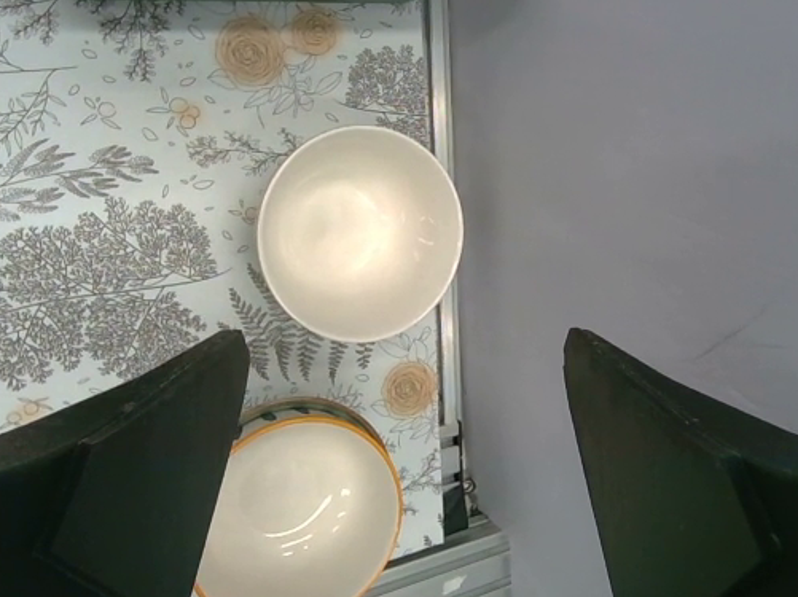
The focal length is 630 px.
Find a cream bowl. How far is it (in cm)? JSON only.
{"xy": [360, 233], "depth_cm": 39.6}
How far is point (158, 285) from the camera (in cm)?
35.3
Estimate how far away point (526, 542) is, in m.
0.449
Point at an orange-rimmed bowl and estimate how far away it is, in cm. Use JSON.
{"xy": [298, 519], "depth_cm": 35.3}
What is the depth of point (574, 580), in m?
0.397
